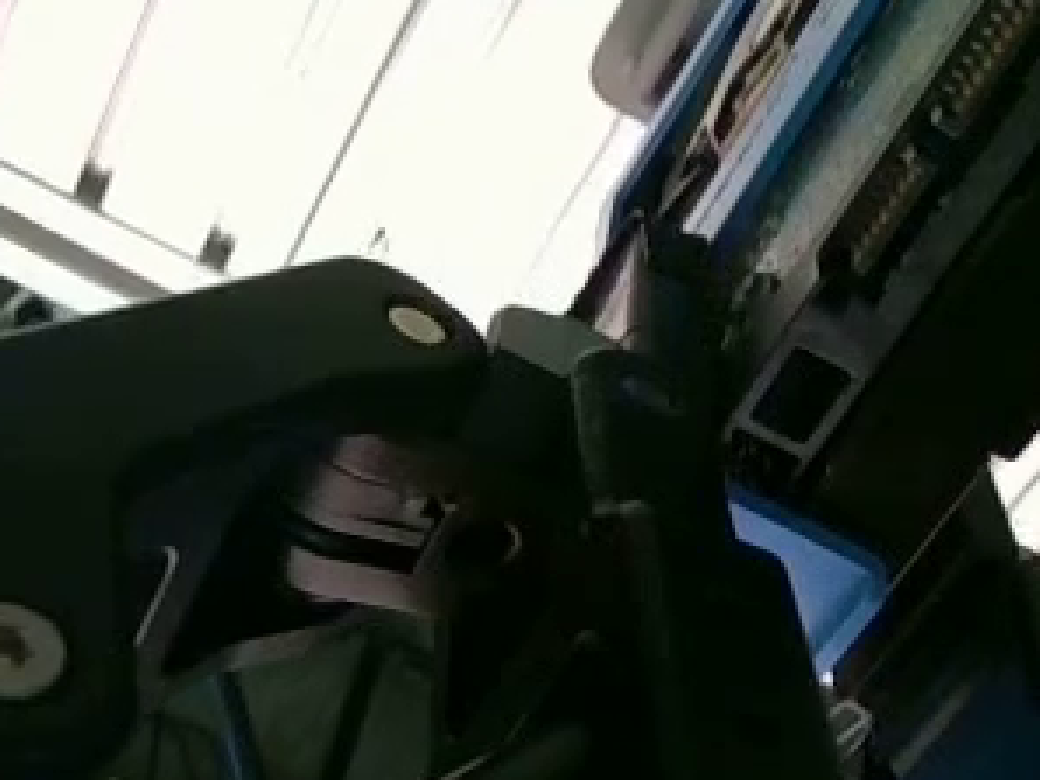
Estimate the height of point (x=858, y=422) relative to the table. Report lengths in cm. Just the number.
28.1
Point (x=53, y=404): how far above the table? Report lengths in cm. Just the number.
31.6
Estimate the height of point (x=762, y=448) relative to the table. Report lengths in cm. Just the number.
28.0
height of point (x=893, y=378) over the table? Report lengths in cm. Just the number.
28.0
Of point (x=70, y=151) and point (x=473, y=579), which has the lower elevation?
point (x=70, y=151)
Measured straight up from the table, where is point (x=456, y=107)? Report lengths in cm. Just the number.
0.0
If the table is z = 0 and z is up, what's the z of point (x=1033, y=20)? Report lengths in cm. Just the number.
27.6
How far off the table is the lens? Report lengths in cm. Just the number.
38.8
